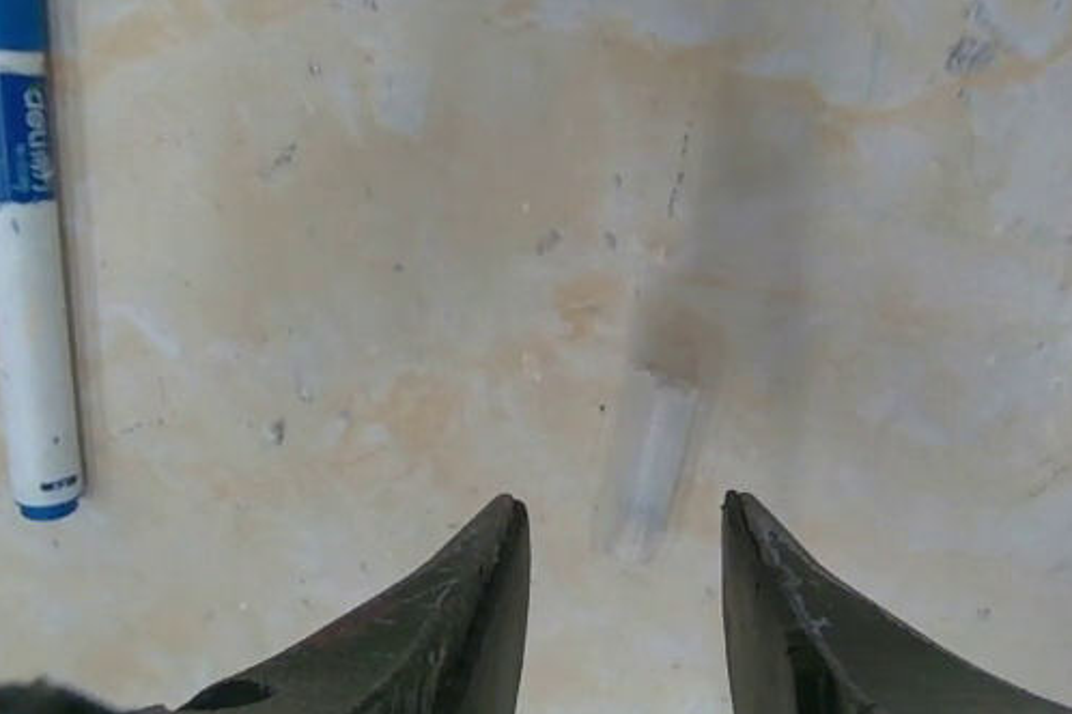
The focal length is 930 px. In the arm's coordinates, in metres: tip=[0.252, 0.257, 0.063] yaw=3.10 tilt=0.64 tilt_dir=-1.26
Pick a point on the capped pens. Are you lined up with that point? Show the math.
Capped pens: pixel (16, 183)
Where the gripper would land if lowered straight down: (687, 419)
Offset right in the image ≈ -0.146 m
Offset up in the image ≈ 0.045 m
Image right, in the arm's axes = (cos(yaw), sin(yaw)) = (cos(3.10), sin(3.10)) = (-0.999, 0.042)
Image up, in the arm's axes = (-sin(yaw), cos(yaw)) = (-0.042, -0.999)
Move = offset right · image right + offset up · image up = -0.146 · (-0.999, 0.042) + 0.045 · (-0.042, -0.999) = (0.144, -0.051) m
New position = tip + move = (0.252, 0.257) + (0.144, -0.051) = (0.396, 0.206) m
Length of the move = √(0.144² + (-0.051)²) = 0.153 m
Lined up (within 0.02 m)? 0.153 ≥ 0.02, so no
